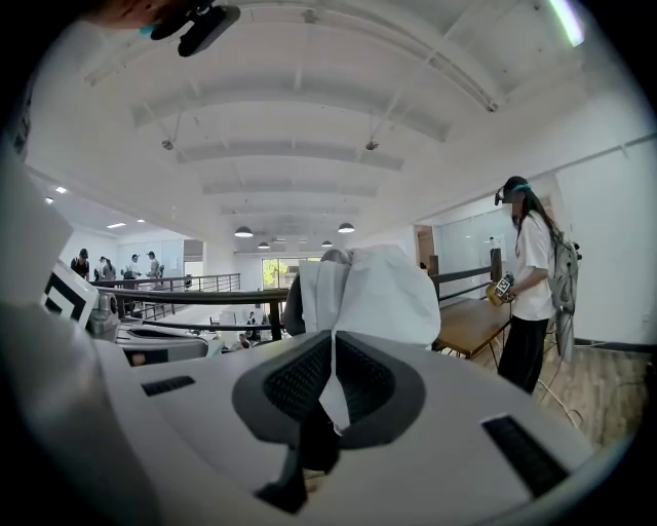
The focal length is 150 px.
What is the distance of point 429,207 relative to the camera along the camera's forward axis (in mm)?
3142

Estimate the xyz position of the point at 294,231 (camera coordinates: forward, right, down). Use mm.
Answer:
(7214, -1746, -1273)

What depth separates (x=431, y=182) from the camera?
292.3 cm

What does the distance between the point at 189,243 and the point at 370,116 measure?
22.896 ft

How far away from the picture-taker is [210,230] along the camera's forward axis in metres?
4.86

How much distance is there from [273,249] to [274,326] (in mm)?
6770

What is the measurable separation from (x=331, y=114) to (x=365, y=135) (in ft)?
2.81

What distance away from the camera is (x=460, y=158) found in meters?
2.10

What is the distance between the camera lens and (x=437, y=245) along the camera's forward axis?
14.548 feet

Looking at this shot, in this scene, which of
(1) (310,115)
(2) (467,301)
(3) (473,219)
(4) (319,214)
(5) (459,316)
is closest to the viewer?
(5) (459,316)

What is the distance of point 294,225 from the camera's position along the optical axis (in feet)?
22.30

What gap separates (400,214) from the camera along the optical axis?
13.686 feet

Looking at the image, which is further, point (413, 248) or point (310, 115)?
point (413, 248)

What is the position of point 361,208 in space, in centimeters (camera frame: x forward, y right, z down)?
(609.7, 126.0, -205.2)

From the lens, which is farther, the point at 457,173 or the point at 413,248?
the point at 413,248

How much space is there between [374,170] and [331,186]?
1.42 meters

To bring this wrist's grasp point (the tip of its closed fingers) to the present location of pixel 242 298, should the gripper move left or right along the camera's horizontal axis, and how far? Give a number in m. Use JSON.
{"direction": "left", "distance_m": 0.576}

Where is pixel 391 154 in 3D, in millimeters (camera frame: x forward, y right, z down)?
(3183, 1453, -2486)

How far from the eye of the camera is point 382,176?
13.531 ft

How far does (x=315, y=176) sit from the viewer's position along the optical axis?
408.6 cm

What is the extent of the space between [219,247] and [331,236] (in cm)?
510.6

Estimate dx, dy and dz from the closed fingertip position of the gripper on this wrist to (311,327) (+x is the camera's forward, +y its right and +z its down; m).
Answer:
(0.136, -0.025, 0.060)

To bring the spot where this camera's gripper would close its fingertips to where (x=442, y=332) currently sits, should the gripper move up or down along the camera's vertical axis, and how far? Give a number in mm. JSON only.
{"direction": "down", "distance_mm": 381}

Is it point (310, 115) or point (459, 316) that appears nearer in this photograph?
point (459, 316)

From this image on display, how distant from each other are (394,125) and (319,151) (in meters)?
1.67

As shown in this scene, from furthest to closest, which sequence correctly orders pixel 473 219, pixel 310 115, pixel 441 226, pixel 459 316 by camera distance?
1. pixel 441 226
2. pixel 473 219
3. pixel 310 115
4. pixel 459 316

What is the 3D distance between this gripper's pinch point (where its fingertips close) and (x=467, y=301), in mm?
1840
